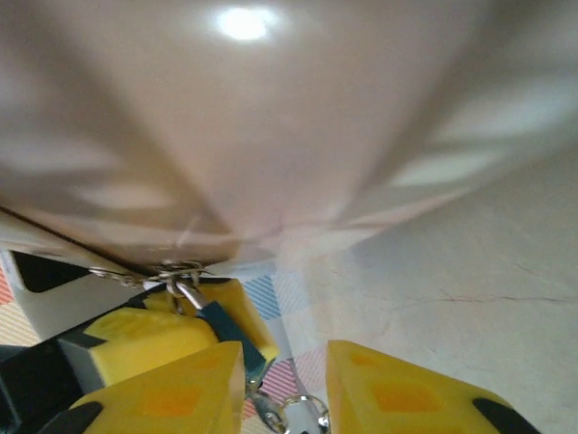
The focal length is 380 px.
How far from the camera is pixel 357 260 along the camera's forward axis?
24.5 centimetres

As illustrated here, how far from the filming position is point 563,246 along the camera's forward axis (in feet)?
0.330

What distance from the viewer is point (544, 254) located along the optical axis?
0.350 feet

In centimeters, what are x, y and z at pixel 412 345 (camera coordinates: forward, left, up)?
(20.1, -6.5, -6.8)

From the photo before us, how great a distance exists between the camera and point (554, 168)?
9.7 centimetres

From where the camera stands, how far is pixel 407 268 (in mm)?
185

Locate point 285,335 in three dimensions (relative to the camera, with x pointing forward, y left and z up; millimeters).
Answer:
(760, 7, -237)

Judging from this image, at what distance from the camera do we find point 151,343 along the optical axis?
0.108 metres

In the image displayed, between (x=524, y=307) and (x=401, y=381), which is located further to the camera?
(x=524, y=307)

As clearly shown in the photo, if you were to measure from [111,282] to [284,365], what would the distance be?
666mm

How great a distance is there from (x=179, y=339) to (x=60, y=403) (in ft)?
0.238

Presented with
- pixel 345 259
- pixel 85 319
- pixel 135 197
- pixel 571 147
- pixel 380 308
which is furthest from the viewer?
pixel 345 259

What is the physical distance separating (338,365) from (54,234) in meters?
0.066

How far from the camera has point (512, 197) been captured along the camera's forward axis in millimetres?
112

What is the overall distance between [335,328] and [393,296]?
0.479 feet

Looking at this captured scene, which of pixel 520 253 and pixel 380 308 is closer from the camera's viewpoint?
pixel 520 253

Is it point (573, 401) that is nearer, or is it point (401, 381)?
point (401, 381)

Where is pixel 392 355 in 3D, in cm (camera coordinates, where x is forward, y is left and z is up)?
(23.2, -6.3, -8.4)

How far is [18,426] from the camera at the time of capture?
0.430ft

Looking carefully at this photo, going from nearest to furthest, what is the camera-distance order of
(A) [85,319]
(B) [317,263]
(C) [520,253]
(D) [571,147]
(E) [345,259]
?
(D) [571,147], (C) [520,253], (A) [85,319], (E) [345,259], (B) [317,263]

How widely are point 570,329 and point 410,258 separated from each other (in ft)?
0.254

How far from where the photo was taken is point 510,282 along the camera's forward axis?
0.122m

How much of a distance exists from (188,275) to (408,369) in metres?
0.072
